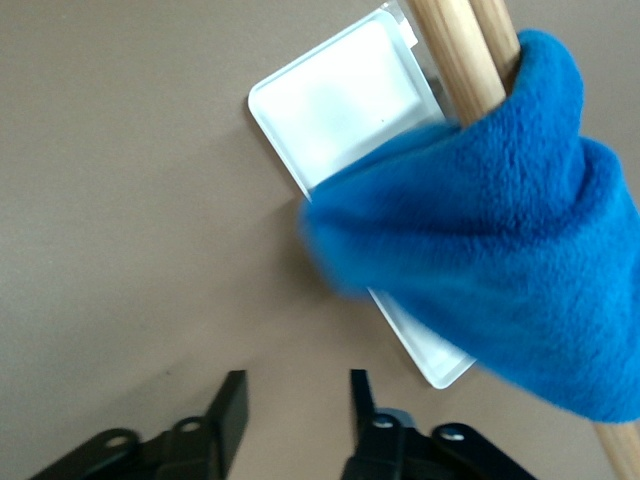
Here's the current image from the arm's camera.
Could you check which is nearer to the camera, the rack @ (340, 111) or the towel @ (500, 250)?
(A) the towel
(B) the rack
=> A
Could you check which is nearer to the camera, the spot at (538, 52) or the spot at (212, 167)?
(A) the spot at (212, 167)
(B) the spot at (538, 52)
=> B
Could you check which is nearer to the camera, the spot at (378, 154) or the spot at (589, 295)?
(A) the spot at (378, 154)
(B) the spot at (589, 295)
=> B
